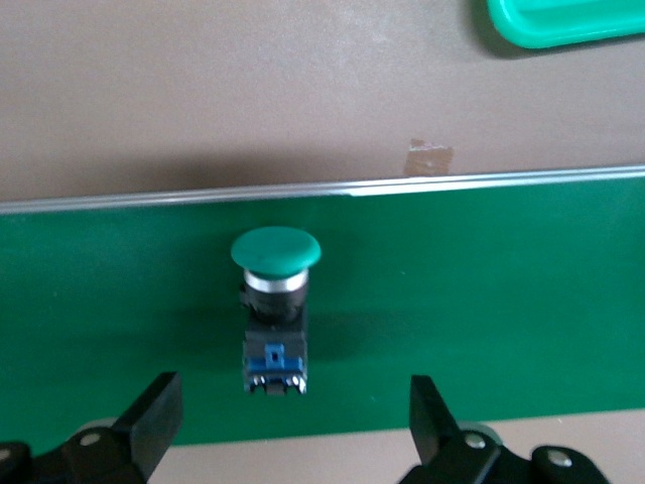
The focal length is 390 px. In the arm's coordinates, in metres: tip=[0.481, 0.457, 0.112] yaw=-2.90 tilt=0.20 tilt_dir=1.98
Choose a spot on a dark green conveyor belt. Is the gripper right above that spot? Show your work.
Dark green conveyor belt: pixel (484, 303)
Going straight down, the gripper lands at: (299, 370)
Offset right in the picture: about 0.099 m
Offset up in the picture: about 0.011 m
Picture right, in the arm's axes = (cos(yaw), sin(yaw)) = (cos(-2.90), sin(-2.90)) = (-0.971, -0.239)
Picture up, in the arm's axes = (-sin(yaw), cos(yaw)) = (0.239, -0.971)
Move = offset right * picture right + offset up * picture up = 0.099 * (-0.971, -0.239) + 0.011 * (0.239, -0.971) = (-0.093, -0.034) m
Goal = tip + move = (0.481, 0.457) + (-0.093, -0.034) = (0.388, 0.423) m
Distance to move = sqrt((-0.093)^2 + (-0.034)^2) = 0.099 m
Lined up (within 0.02 m)? 0.099 >= 0.02, so no
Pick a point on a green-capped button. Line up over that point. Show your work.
Green-capped button: pixel (274, 303)
Going straight down, the gripper lands at: (299, 370)
Offset right in the picture: about -0.010 m
Offset up in the picture: about 0.025 m
Picture right, in the arm's axes = (cos(yaw), sin(yaw)) = (cos(-2.90), sin(-2.90)) = (-0.971, -0.239)
Picture up, in the arm's axes = (-sin(yaw), cos(yaw)) = (0.239, -0.971)
Move = offset right * picture right + offset up * picture up = -0.010 * (-0.971, -0.239) + 0.025 * (0.239, -0.971) = (0.016, -0.022) m
Goal = tip + move = (0.481, 0.457) + (0.016, -0.022) = (0.497, 0.435) m
Distance to move = sqrt(0.016^2 + (-0.022)^2) = 0.027 m
Lined up before the move (within 0.02 m)? 0.027 >= 0.02, so no
